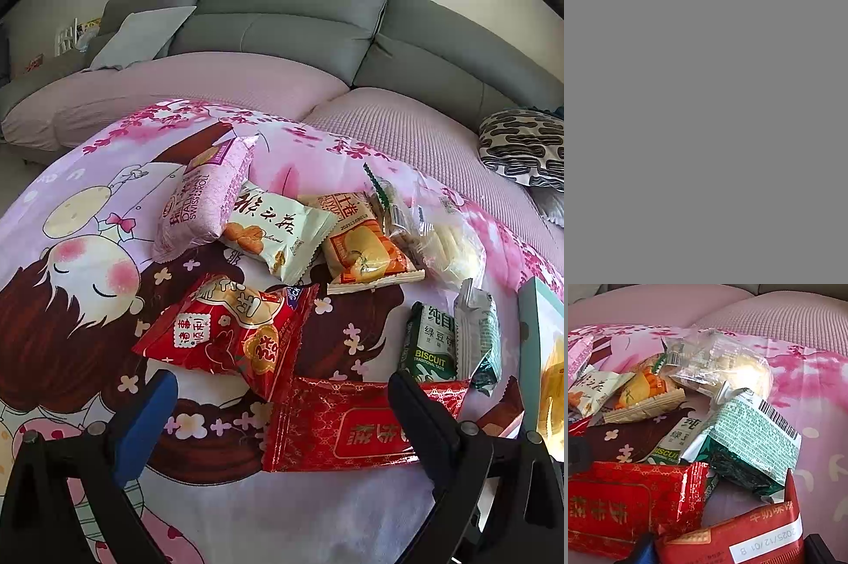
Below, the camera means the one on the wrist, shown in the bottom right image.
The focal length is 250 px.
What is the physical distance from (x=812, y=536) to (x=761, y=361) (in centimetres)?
13.6

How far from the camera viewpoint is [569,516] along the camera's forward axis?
12.8 centimetres

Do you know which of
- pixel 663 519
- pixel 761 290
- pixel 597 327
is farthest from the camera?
pixel 761 290

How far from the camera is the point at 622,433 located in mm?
204

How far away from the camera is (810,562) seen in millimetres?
88

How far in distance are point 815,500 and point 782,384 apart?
14.0 cm

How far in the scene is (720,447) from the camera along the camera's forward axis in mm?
131

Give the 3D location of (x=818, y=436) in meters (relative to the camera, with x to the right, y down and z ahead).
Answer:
(0.087, 0.008, 0.189)

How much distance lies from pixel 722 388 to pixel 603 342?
0.290 metres

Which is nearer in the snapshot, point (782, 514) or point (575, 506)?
point (782, 514)

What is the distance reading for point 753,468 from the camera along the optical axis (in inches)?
5.15

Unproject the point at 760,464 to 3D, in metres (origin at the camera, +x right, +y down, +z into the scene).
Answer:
(0.028, 0.021, 0.132)

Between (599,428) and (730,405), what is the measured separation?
0.423 ft

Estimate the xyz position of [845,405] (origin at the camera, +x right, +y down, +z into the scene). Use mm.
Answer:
(134, -23, 223)

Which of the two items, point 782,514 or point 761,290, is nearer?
point 782,514

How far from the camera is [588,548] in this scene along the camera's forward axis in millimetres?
122

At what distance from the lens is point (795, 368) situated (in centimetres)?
27.6

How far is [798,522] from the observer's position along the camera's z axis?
9.7 cm

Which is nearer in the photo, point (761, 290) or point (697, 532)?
point (697, 532)

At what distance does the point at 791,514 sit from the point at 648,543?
6.3cm

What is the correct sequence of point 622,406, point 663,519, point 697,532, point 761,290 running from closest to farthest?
point 697,532, point 663,519, point 622,406, point 761,290

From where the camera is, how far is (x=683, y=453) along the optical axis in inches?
5.11

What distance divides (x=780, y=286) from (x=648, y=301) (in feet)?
1.550
